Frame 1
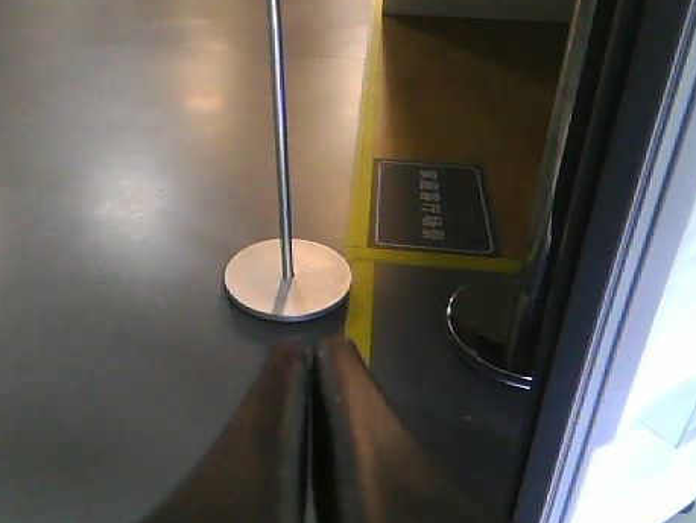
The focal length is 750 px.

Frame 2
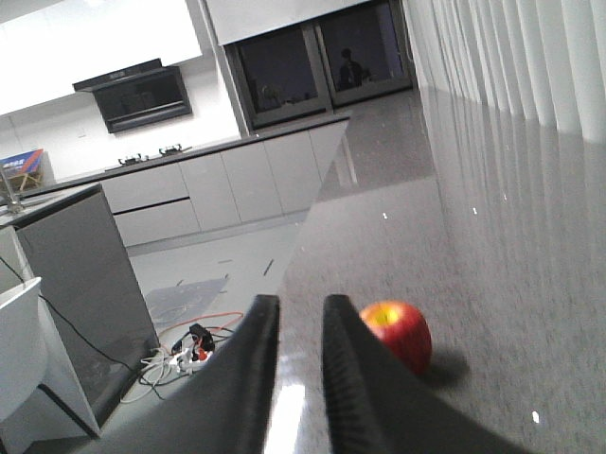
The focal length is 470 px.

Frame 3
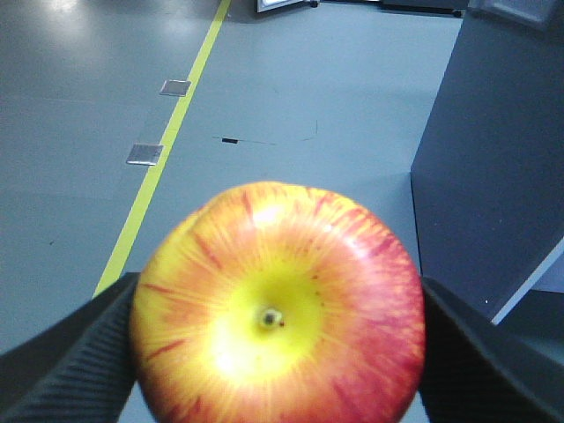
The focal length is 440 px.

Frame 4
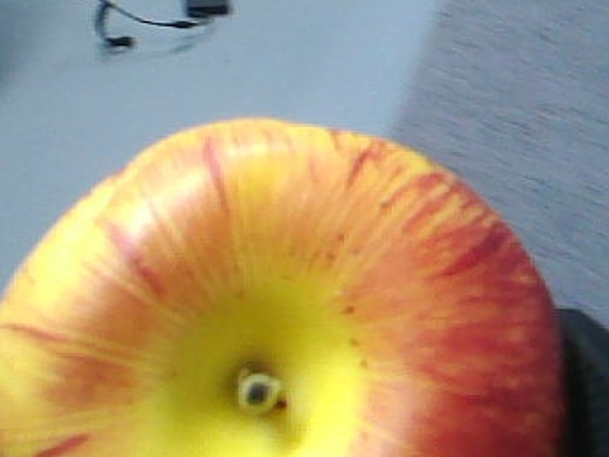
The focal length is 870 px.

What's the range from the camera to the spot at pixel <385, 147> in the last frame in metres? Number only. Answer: 0.11
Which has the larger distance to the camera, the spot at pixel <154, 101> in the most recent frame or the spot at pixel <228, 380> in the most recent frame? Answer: spot at pixel <154, 101> in the most recent frame
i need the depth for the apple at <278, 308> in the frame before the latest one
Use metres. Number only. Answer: 0.10
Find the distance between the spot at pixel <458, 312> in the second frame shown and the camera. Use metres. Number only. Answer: 0.54
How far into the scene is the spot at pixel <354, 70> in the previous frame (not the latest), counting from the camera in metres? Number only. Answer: 2.15
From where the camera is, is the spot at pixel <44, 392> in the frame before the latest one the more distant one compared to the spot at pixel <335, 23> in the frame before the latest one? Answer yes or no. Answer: No
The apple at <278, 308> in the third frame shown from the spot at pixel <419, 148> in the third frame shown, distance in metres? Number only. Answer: 1.57
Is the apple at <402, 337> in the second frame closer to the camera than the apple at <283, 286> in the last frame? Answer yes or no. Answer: No
